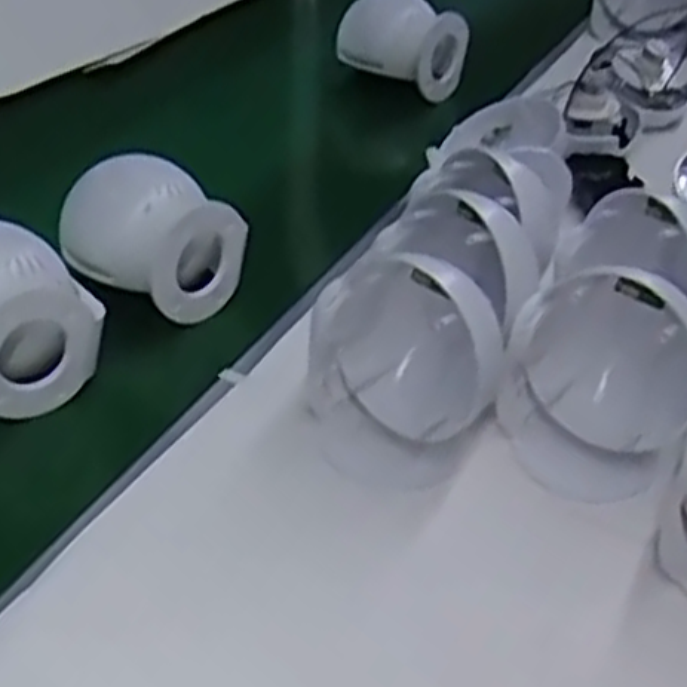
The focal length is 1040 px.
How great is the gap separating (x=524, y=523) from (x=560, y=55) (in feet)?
2.764

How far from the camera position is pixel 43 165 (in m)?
1.037

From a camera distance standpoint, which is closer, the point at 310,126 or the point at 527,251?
the point at 527,251

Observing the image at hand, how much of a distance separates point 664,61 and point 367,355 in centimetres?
56.4

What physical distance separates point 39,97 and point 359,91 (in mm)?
331

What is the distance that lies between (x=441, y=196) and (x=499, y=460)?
6.61 inches

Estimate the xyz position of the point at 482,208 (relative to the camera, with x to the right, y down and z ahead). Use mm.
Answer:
(83, -81, 630)

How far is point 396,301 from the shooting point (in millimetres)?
626

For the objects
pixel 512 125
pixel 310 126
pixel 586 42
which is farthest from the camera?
pixel 310 126

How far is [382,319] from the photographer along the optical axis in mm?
631

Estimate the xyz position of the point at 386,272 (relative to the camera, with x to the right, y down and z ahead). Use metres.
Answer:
(0.025, -0.041, 0.604)

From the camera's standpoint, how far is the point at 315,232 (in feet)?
5.281

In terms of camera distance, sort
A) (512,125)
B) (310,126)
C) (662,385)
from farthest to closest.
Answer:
(310,126)
(512,125)
(662,385)

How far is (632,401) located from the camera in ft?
2.048

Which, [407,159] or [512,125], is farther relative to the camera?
[407,159]

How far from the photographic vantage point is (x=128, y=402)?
2.448 ft

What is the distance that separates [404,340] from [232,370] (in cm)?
12.5

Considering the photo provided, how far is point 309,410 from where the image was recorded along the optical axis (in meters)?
0.656

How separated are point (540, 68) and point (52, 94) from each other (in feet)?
2.072

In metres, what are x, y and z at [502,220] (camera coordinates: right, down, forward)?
(0.095, -0.074, 0.634)

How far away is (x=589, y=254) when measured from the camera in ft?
2.280

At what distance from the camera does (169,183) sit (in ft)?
2.397

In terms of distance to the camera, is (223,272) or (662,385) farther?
(223,272)
